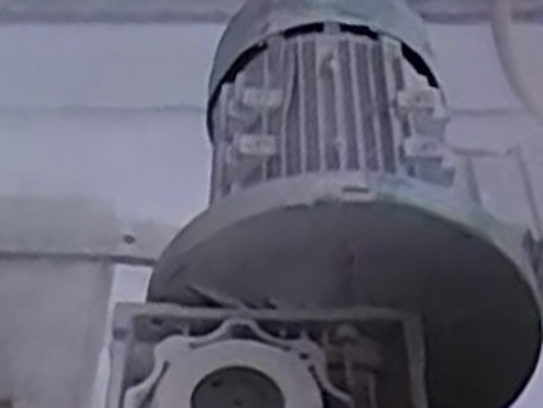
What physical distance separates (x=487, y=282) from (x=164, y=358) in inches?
6.01

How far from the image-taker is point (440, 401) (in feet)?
1.981

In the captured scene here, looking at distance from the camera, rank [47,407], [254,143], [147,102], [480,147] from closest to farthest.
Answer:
[254,143] < [47,407] < [480,147] < [147,102]

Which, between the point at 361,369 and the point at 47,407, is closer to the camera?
the point at 361,369

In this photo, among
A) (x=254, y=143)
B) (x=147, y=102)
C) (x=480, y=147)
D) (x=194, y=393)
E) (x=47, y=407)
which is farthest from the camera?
(x=147, y=102)

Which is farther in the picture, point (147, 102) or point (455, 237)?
point (147, 102)

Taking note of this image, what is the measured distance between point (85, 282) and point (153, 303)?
1.559 ft

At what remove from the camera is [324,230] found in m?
0.538

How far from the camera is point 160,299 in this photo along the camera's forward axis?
22.54 inches

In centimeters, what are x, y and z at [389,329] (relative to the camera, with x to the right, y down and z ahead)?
(5.5, 5.8, 56.2)

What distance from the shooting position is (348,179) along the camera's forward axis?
541 millimetres

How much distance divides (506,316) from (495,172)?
11.2 centimetres

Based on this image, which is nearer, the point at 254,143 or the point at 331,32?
the point at 254,143

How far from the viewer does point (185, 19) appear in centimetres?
198.9

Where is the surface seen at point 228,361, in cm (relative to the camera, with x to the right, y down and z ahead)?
(-2.0, 7.1, 53.6)

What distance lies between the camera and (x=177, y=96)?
75.31 inches

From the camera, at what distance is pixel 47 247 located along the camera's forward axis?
1058mm

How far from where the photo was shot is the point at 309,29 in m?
0.687

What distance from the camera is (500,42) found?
2.018 metres

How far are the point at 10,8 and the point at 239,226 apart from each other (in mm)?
1626

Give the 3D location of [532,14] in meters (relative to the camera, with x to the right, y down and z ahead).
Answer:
(0.462, -0.338, 2.131)

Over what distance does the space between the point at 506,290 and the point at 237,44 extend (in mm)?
253

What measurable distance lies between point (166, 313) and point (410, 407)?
0.391 feet
